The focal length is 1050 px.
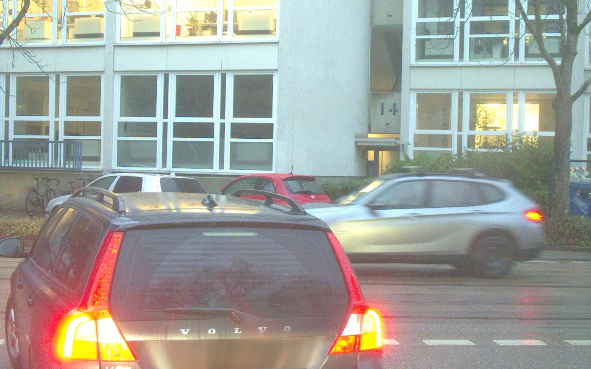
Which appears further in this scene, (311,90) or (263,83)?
(263,83)

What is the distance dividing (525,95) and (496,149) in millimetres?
3784

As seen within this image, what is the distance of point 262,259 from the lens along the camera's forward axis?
5.12 m

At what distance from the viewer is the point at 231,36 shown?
3014cm

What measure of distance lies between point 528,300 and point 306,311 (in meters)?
8.41

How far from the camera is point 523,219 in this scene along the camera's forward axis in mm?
15371

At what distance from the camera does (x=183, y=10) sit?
3056 cm

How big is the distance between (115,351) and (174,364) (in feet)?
0.93

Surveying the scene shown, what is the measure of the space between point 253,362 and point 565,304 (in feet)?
28.5

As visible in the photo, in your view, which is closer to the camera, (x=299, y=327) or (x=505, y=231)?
(x=299, y=327)

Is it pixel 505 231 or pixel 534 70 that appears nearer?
pixel 505 231

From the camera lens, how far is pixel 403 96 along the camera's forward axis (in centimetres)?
3621

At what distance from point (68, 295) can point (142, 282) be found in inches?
13.5

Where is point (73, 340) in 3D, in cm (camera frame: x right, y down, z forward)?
(-102, 74, 490)

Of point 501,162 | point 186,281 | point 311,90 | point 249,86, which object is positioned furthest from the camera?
point 249,86

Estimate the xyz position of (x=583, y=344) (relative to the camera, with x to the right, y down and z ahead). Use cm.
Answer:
(277, 155, 1007)

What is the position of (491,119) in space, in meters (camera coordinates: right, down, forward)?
(7.37, -2.26, 39.29)

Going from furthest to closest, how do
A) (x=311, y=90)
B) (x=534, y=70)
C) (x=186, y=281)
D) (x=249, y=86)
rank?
(x=249, y=86) → (x=534, y=70) → (x=311, y=90) → (x=186, y=281)

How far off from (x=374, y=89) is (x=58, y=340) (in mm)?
31727

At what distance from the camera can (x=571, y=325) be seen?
11.1 m

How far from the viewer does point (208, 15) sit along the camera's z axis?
35.4 meters

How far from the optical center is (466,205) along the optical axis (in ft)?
50.8

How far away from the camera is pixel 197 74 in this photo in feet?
99.8
